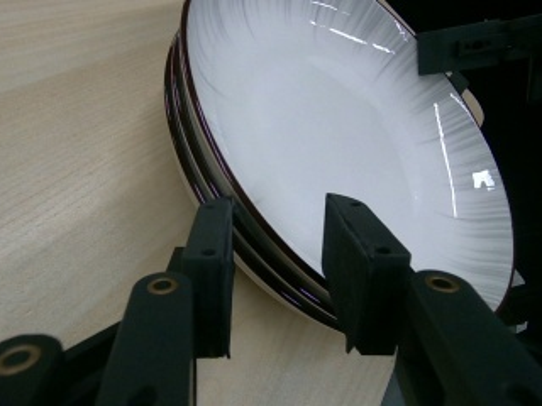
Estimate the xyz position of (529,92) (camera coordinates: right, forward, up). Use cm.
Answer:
(15.2, 22.4, 6.5)

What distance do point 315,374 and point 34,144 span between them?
138 mm

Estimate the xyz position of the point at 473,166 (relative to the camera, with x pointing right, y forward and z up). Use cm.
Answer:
(11.2, 20.9, 2.0)

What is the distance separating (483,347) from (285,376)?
101mm

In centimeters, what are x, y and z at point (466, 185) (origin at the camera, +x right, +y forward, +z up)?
(10.7, 20.7, 1.0)

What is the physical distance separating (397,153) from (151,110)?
5.28 inches

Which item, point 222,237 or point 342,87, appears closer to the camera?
point 222,237

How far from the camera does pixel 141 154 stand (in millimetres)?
149

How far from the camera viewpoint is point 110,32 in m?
0.169

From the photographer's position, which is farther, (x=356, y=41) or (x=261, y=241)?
(x=356, y=41)

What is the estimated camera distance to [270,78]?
0.617 ft

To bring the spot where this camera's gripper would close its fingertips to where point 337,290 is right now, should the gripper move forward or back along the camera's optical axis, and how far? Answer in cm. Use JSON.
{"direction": "back", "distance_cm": 2.8}

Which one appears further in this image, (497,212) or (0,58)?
(497,212)

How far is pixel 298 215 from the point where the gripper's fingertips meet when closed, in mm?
52

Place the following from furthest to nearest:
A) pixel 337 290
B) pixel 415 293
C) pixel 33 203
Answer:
1. pixel 33 203
2. pixel 337 290
3. pixel 415 293

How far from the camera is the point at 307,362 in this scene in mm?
148

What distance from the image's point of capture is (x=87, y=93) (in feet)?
0.485

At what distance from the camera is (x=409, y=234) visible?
0.188 metres

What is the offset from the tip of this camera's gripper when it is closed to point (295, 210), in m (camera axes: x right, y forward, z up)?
(0.008, 0.051, 0.004)

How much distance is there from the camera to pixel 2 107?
12.7cm

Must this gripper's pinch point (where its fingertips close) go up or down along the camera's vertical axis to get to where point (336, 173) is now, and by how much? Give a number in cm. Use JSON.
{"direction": "up", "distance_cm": 2.3}

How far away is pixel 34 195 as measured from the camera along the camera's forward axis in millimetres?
120

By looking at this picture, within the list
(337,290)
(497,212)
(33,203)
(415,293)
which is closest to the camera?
(415,293)

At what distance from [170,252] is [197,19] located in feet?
0.306

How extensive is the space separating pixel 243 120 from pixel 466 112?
0.438 ft

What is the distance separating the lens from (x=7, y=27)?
141mm

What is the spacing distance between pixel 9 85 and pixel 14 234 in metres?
0.060
